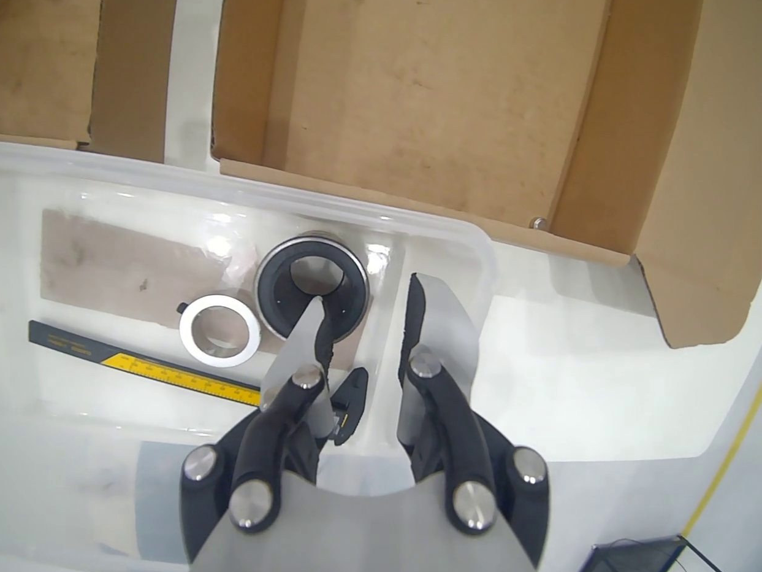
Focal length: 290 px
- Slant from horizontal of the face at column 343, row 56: 0 deg
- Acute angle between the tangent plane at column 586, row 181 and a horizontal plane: 85 deg
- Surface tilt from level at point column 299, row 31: 0 deg
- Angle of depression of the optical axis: 74 deg
